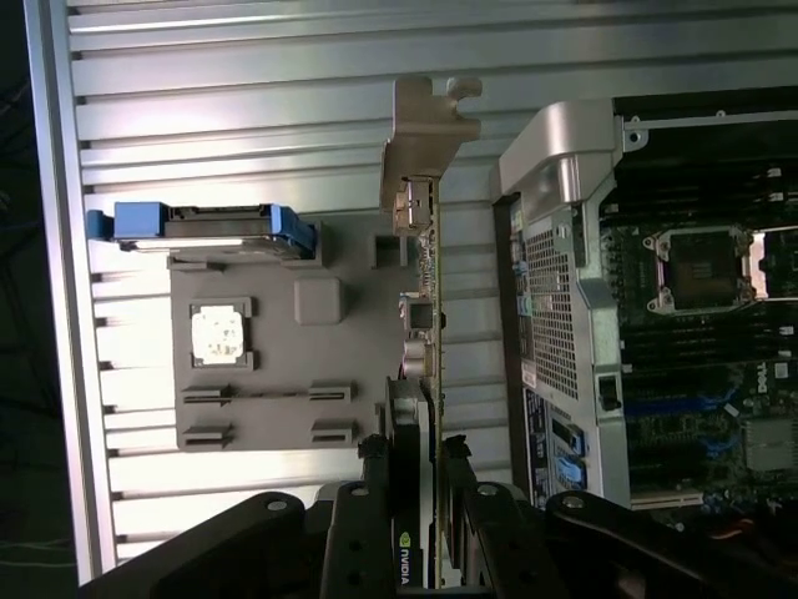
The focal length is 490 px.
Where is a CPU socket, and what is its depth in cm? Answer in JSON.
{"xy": [702, 277], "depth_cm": 43.0}
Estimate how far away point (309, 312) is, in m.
0.298
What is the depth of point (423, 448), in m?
0.139
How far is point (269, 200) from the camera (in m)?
0.447
